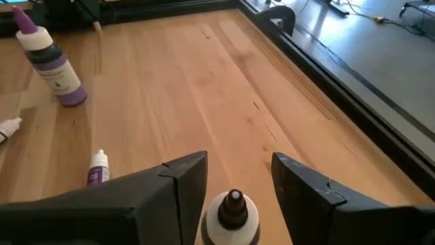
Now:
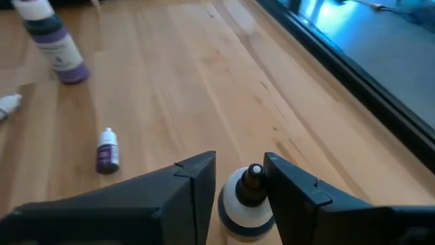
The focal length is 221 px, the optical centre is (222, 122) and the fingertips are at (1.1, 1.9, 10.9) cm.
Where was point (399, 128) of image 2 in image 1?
[389, 146]
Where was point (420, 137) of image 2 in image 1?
[409, 156]
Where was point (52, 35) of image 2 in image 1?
[51, 62]
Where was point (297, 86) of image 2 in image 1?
[288, 105]
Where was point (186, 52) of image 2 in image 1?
[181, 74]
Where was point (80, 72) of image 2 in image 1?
[78, 95]
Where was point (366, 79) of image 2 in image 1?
[355, 97]
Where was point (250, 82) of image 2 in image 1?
[242, 102]
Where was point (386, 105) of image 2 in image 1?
[374, 123]
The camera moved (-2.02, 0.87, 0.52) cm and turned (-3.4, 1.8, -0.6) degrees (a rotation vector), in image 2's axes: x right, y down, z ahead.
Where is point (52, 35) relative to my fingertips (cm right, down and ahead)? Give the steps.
In image 1: (51, 62)
Lens distortion: small
With the camera's turn undone = (51, 62) rotated by (3.4, -1.8, 0.6) degrees = (37, 44)
Disparity in x = 37 − 52 = -15 px
Pixels from centre = 37 − 222 = -185 px
Depth = (focal length × move right − pixels from centre × move ahead) / disparity = (221 × (-2.02) − (-185) × 0.52) / (-15) = (-446.42 − (-96.2)) / (-15) = -350.22 / (-15) = 23.3 cm
Right of the camera ≈ -18.1 cm
Down from the camera ≈ -9.4 cm
From the fingertips = (right, down, depth) − fingertips = (-18.1, -9.4, 23.3) − (1.1, 1.9, 10.9) = (-19.2, -11.3, 12.4) cm
Between the fingers? no
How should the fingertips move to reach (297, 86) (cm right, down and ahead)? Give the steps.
In image 1: (288, 105)
Lens distortion: small
With the camera's turn undone = (288, 105) rotated by (3.4, -1.8, 0.6) degrees = (281, 93)
Disparity in x = 281 − 297 = -16 px
Pixels from centre = 281 − 222 = 59 px
Depth = (focal length × move right − pixels from centre × move ahead) / disparity = (221 × (-2.02) − 59 × 0.52) / (-16) = (-446.42 − 30.68) / (-16) = -477.1 / (-16) = 29.8 cm
Right of the camera ≈ 10.2 cm
Down from the camera ≈ -5.0 cm
From the fingertips = (right, down, depth) − fingertips = (10.2, -5.0, 29.8) − (1.1, 1.9, 10.9) = (9.1, -6.9, 18.9) cm
Between the fingers? no
